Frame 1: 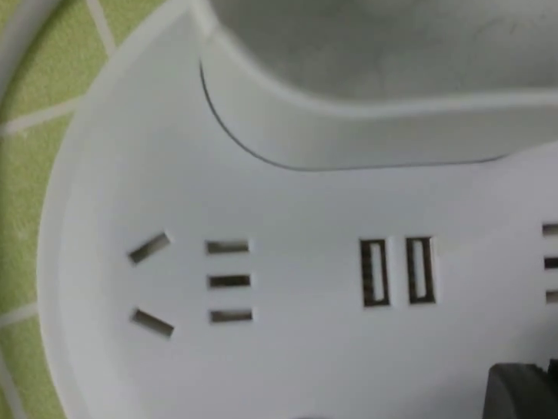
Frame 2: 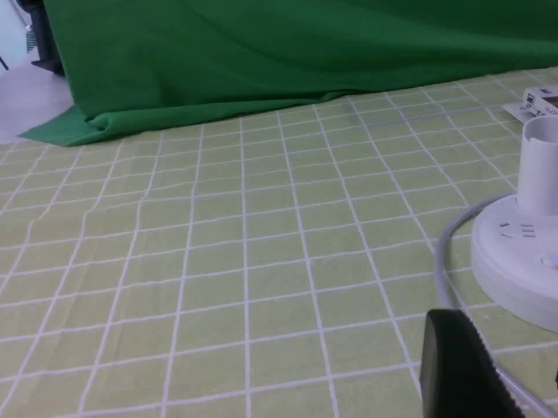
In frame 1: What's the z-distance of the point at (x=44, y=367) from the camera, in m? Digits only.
0.151
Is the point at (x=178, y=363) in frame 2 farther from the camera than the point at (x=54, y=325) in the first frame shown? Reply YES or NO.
YES
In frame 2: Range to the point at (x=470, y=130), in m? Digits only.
0.553
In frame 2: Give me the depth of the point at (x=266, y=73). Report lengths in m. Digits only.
0.686
